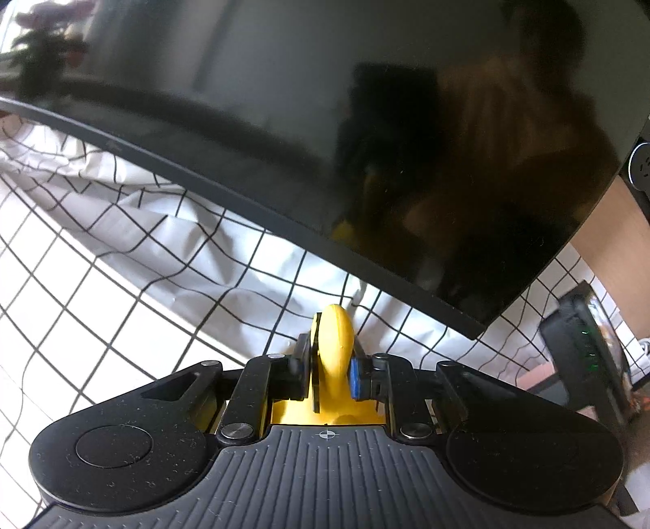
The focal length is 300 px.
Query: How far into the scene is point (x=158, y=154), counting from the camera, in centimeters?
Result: 18.2 centimeters.
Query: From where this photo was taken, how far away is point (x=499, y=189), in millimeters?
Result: 156 millimeters.
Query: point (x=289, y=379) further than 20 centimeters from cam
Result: No.
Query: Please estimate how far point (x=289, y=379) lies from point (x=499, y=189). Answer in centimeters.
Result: 15.6 centimeters.
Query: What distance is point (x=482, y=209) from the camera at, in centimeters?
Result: 16.6 centimeters.
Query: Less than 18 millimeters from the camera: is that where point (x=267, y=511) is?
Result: No.
